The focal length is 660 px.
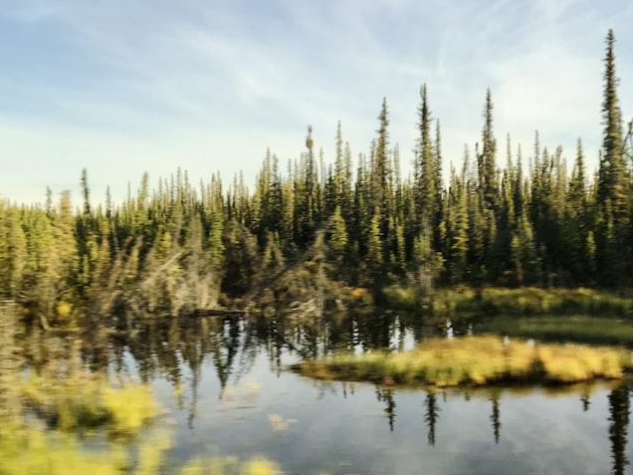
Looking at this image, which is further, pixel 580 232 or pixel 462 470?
pixel 580 232

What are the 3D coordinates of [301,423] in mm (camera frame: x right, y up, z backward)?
(-529, -7066, -25278)

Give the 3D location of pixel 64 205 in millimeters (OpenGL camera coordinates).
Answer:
(-10093, 1301, -26926)

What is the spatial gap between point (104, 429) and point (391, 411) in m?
11.1

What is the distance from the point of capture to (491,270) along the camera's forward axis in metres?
74.1

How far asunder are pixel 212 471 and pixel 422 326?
1396 inches

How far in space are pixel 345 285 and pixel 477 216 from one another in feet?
61.9

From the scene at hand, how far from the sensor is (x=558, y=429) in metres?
23.6

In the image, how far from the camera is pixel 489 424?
966 inches

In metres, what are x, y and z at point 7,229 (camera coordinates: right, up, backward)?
(-25.39, 0.68, -55.43)

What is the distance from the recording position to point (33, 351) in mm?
27136

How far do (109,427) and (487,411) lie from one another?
1451cm

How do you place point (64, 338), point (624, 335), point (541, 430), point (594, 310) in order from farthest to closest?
1. point (594, 310)
2. point (624, 335)
3. point (64, 338)
4. point (541, 430)

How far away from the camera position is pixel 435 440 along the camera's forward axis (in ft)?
74.2

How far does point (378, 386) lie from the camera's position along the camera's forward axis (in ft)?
104

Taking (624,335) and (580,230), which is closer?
(624,335)

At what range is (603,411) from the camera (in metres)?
26.2

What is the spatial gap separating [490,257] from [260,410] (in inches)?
2071

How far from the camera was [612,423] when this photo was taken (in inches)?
963

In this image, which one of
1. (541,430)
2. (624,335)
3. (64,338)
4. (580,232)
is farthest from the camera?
(580,232)

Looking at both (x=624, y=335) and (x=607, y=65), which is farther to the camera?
(x=607, y=65)

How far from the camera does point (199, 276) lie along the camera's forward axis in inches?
2143

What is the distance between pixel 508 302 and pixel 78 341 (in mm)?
43777
